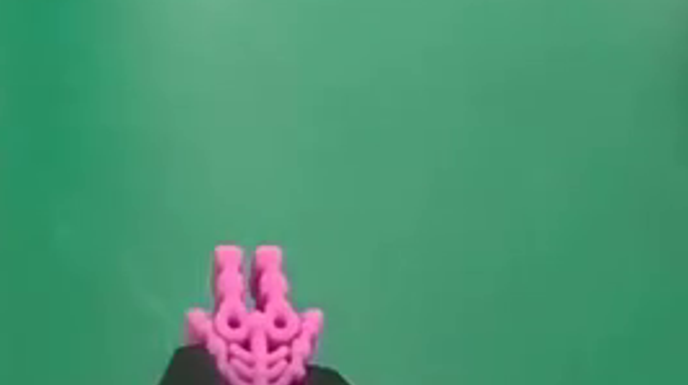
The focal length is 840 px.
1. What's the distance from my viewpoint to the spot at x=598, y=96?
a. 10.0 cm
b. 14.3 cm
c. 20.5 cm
c.
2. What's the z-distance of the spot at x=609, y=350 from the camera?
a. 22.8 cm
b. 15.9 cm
b.
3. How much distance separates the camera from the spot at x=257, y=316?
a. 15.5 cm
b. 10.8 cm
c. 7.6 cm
b.
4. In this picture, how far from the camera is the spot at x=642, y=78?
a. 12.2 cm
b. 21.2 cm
b.
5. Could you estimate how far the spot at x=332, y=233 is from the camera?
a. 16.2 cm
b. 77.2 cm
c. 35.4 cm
a.
